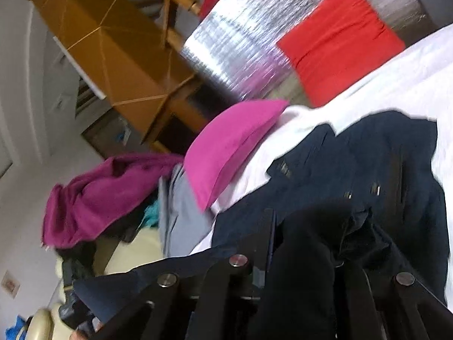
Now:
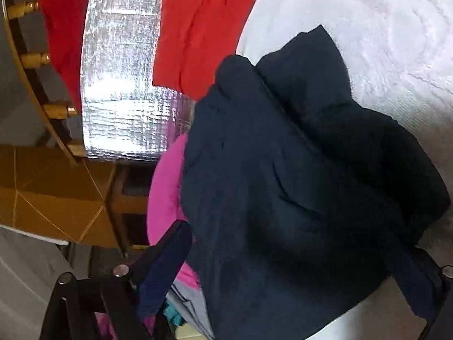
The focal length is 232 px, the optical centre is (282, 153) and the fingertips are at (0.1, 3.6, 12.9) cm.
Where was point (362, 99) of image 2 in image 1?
[433, 169]
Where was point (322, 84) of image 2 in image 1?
[419, 149]
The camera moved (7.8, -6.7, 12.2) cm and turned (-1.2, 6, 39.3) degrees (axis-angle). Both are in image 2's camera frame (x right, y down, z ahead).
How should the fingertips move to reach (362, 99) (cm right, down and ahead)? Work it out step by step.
In image 1: (433, 169)
Lens distortion: too large to triangulate
Depth by eye ≈ 13.6 cm
Right of the camera ≈ 5.0 cm
Down from the camera ≈ -3.4 cm
Offset = (right, down, depth) − fingertips = (5.0, -3.4, 13.6) − (0.1, 3.6, 12.9) = (4.9, -7.0, 0.7) cm
Would closing now pinch that exact spot? no
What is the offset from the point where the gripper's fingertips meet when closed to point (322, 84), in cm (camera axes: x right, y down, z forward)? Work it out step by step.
In image 1: (419, 149)
Lens distortion: too large to triangulate
Depth by eye ≈ 16.3 cm
Right of the camera ≈ 3.0 cm
Down from the camera ≈ -5.1 cm
Offset = (right, down, depth) − fingertips = (3.0, -5.1, 16.3) − (0.1, 3.6, 12.9) = (2.9, -8.7, 3.4) cm
Would closing now pinch that exact spot? no
